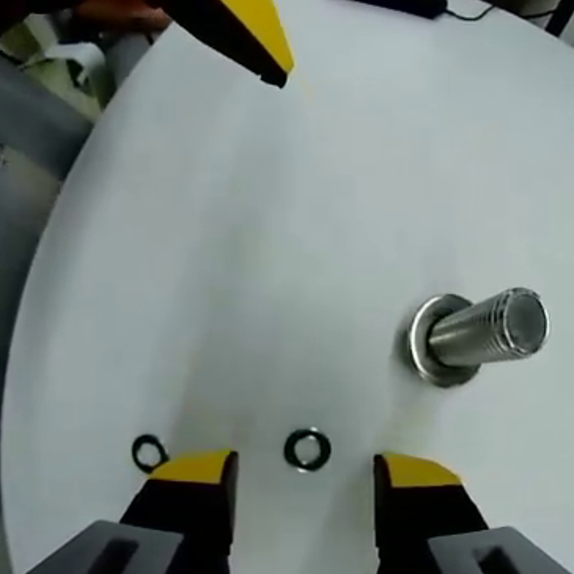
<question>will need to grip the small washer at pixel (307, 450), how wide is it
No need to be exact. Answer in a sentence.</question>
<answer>Edge to edge, the small washer at pixel (307, 450) spans 2 cm.</answer>
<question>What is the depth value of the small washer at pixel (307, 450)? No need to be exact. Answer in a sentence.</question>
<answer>The z-distance from the camera to the small washer at pixel (307, 450) is 13 cm.</answer>
